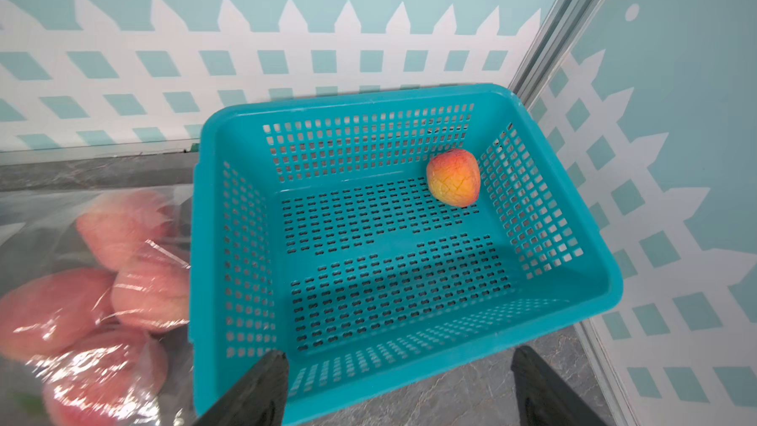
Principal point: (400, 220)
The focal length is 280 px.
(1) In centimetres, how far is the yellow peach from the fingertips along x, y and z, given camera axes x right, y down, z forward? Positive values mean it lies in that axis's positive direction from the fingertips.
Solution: [6.6, -9.4, 24.6]
